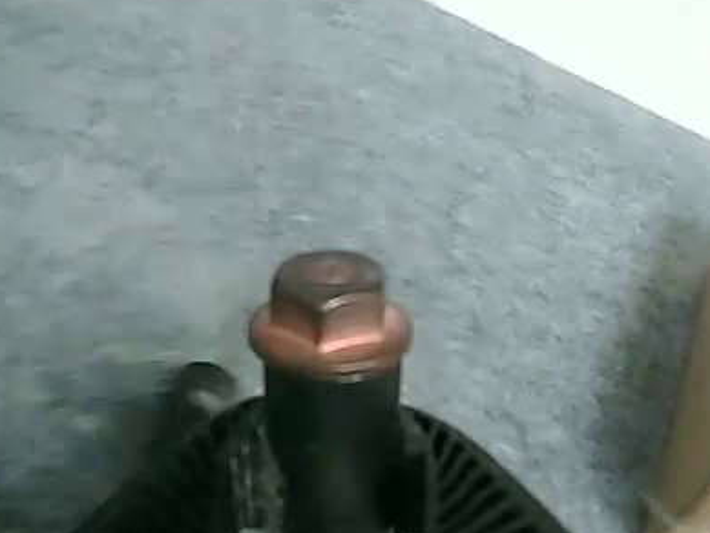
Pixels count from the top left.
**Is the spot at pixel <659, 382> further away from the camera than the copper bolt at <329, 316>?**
Yes.

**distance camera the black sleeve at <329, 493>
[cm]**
Roughly 11.1cm from the viewpoint.

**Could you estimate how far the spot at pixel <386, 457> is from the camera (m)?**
Around 0.112m.

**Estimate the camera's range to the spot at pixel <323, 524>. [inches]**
4.4in, roughly.

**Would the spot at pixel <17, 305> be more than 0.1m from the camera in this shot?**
Yes.

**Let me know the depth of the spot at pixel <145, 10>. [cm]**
Looks like 36.8cm.

